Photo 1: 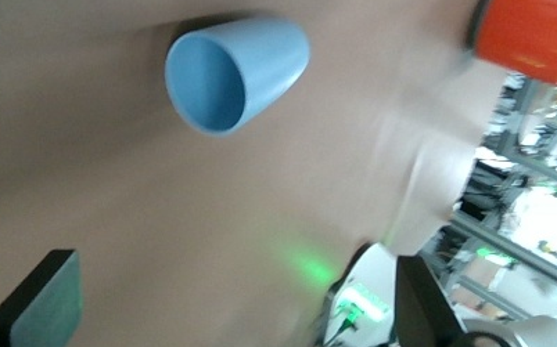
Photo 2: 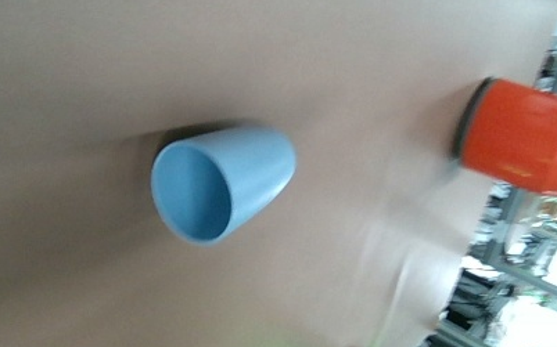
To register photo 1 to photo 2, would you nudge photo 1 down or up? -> Down
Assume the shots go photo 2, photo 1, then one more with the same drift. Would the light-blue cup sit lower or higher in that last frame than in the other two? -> Higher
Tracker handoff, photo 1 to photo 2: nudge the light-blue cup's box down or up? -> Down
